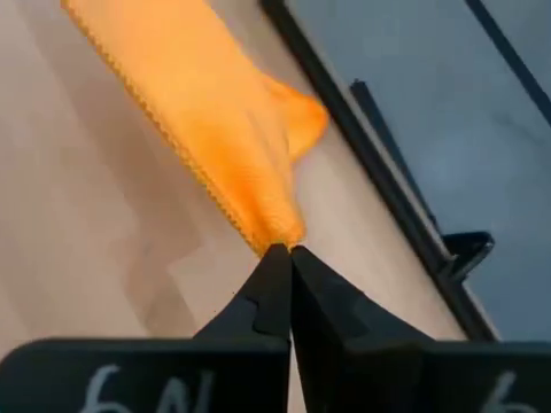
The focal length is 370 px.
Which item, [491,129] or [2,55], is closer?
[2,55]

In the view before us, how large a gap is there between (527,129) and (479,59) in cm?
34.8

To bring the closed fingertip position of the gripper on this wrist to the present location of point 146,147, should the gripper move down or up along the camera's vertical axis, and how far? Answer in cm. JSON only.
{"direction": "up", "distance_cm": 8.0}

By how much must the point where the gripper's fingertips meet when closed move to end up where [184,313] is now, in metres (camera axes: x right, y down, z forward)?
(-0.094, 0.087, 0.253)

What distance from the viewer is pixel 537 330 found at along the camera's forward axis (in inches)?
57.08

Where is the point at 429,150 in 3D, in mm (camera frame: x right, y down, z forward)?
(588, -213, 1459)

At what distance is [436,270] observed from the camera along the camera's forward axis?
0.41 metres

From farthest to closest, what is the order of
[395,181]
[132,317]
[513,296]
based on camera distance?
1. [513,296]
2. [395,181]
3. [132,317]

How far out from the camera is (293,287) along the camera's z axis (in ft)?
0.30

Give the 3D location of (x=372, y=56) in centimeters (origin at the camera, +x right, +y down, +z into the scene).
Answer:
(37.3, -58.0, 146.1)

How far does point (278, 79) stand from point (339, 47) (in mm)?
1140

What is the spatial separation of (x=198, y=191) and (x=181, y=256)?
0.07 m

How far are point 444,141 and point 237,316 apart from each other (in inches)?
62.31

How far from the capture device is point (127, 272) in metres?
0.36

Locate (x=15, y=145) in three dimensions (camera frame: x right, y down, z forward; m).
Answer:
(-0.259, -0.061, 0.352)

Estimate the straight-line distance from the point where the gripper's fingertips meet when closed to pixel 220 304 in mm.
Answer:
280

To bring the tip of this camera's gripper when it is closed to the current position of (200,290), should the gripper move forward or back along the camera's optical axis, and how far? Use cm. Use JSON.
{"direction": "forward", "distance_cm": 25.9}

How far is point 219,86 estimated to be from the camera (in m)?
0.15

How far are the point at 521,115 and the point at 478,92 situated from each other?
21.2cm

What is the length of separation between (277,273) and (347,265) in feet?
1.08

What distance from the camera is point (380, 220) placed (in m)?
0.42

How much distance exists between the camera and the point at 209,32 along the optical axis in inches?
6.14

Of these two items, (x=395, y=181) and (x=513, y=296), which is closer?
(x=395, y=181)

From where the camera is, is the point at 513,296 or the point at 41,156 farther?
the point at 513,296

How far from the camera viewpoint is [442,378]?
36 millimetres

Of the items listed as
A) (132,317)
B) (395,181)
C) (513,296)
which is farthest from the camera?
(513,296)

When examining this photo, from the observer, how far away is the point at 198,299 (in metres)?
0.37
